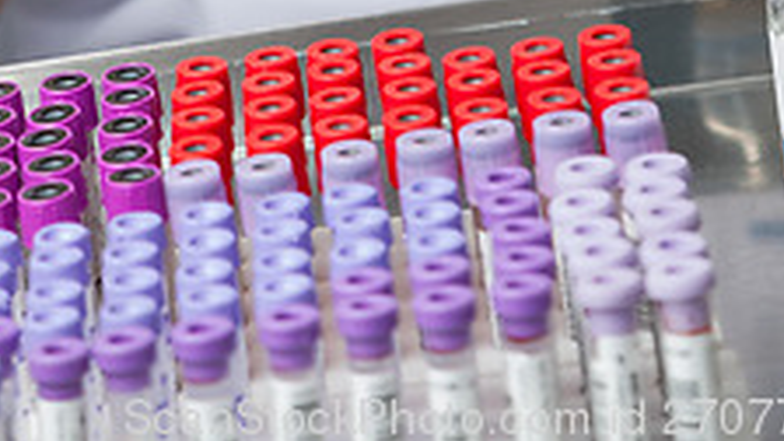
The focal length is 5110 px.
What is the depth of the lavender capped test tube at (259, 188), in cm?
130.4
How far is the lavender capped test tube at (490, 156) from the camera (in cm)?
129.9
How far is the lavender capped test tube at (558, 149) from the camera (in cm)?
130.0
